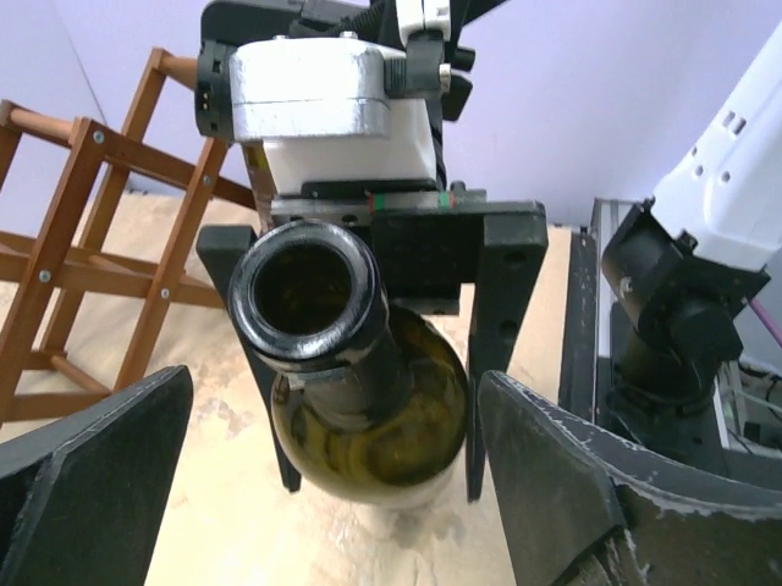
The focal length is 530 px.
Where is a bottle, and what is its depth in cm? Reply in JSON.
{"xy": [365, 421], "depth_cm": 16.2}
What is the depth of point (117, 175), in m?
0.517
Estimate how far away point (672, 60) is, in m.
0.526
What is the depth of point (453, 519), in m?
0.357
